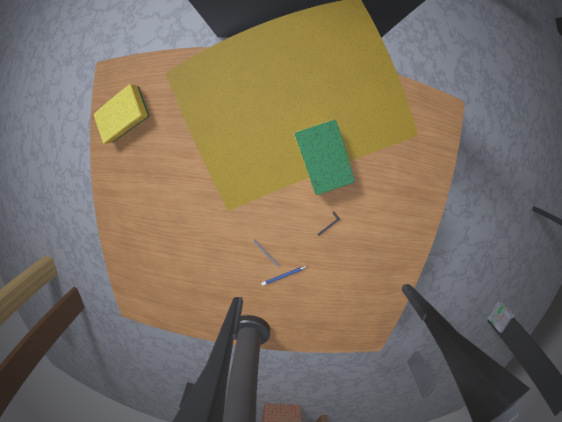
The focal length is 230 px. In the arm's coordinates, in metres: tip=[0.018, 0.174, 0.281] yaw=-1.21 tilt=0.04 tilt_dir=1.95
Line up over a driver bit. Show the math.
Driver bit: at (265, 252)
Where the gripper would land: (299, 186)
Error right in the image ≈ -0.063 m
Error up in the image ≈ -0.117 m
Image right, in the arm's axes = (cos(yaw), sin(yaw)) = (cos(-1.21), sin(-1.21)) = (0.353, -0.936)
Image up, in the arm's axes = (-sin(yaw), cos(yaw)) = (0.936, 0.353)
Move = error right × image right + error up × image up = -0.063 × (0.353, -0.936) + (-0.117) × (0.936, 0.353) = (-0.132, 0.018) m
New position = tip + move = (0.018, 0.174) + (-0.132, 0.018) = (-0.114, 0.192) m
Length of the move = √((-0.132)² + 0.018²) = 0.133 m
Lined up already (within 0.02 m)? 0.133 ≥ 0.02, so no
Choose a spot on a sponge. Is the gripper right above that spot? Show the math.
Sponge: at (324, 156)
Where the gripper would land: (299, 186)
Error right in the image ≈ 0.034 m
Error up in the image ≈ 0.052 m
Image right, in the arm's axes = (cos(yaw), sin(yaw)) = (cos(-1.21), sin(-1.21)) = (0.353, -0.936)
Image up, in the arm's axes = (-sin(yaw), cos(yaw)) = (0.936, 0.353)
Move = error right × image right + error up × image up = 0.034 × (0.353, -0.936) + 0.052 × (0.936, 0.353) = (0.061, -0.013) m
New position = tip + move = (0.018, 0.174) + (0.061, -0.013) = (0.079, 0.161) m
Length of the move = √(0.061² + (-0.013)²) = 0.062 m
Lined up (within 0.02 m)? 0.062 ≥ 0.02, so no
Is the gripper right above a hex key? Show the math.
Hex key: at (331, 224)
Where the gripper would land: (299, 186)
Error right in the image ≈ 0.053 m
Error up in the image ≈ -0.066 m
Image right, in the arm's axes = (cos(yaw), sin(yaw)) = (cos(-1.21), sin(-1.21)) = (0.353, -0.936)
Image up, in the arm's axes = (-sin(yaw), cos(yaw)) = (0.936, 0.353)
Move = error right × image right + error up × image up = 0.053 × (0.353, -0.936) + (-0.066) × (0.936, 0.353) = (-0.043, -0.073) m
New position = tip + move = (0.018, 0.174) + (-0.043, -0.073) = (-0.025, 0.101) m
Length of the move = √((-0.043)² + (-0.073)²) = 0.085 m
Lined up (within 0.02 m)? 0.085 ≥ 0.02, so no
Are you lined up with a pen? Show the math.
Pen: at (283, 275)
Where the gripper would land: (299, 186)
Error right in the image ≈ -0.032 m
Error up in the image ≈ -0.166 m
Image right, in the arm's axes = (cos(yaw), sin(yaw)) = (cos(-1.21), sin(-1.21)) = (0.353, -0.936)
Image up, in the arm's axes = (-sin(yaw), cos(yaw)) = (0.936, 0.353)
Move = error right × image right + error up × image up = -0.032 × (0.353, -0.936) + (-0.166) × (0.936, 0.353) = (-0.167, -0.029) m
New position = tip + move = (0.018, 0.174) + (-0.167, -0.029) = (-0.149, 0.145) m
Length of the move = √((-0.167)² + (-0.029)²) = 0.169 m
Lined up (within 0.02 m)? 0.169 ≥ 0.02, so no
